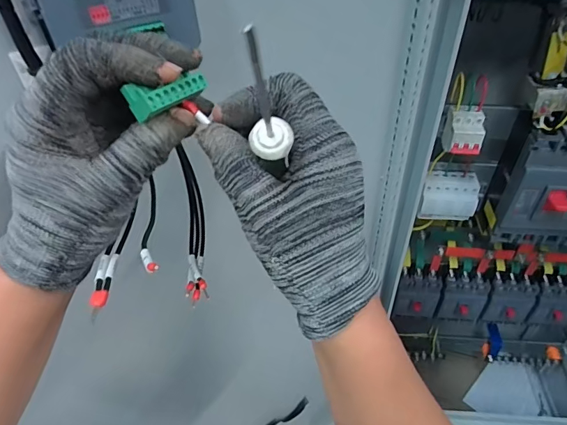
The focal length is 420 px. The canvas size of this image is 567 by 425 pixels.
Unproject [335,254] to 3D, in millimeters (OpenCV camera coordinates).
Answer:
(26, 21, 206)

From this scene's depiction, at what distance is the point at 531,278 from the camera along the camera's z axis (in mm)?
999

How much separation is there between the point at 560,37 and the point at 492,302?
634mm

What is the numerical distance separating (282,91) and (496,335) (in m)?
1.231

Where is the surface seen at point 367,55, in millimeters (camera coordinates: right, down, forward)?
(93, -175, 459)

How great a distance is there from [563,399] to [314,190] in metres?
1.497

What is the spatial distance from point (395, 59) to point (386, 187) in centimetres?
18.3

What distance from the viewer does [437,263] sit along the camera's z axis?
1.001 metres

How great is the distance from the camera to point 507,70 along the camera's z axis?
0.882m

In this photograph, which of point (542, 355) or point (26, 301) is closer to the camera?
point (26, 301)

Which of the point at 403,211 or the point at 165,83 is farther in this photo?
the point at 403,211

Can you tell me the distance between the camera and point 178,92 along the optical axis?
8.56 inches

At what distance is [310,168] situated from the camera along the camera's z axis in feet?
0.675

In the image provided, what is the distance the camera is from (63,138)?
0.687ft

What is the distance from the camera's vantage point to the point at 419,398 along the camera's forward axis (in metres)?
0.253

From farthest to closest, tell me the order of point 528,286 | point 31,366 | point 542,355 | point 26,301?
point 542,355 > point 528,286 > point 31,366 > point 26,301

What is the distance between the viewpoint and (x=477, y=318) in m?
1.047

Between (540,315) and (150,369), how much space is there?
942 millimetres

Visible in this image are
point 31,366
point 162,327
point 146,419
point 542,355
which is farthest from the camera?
point 542,355

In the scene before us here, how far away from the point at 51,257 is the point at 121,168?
64 millimetres

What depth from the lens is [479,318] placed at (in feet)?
3.457

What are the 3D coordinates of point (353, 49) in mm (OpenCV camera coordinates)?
(78, -180, 457)

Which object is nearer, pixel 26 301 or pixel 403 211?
pixel 26 301
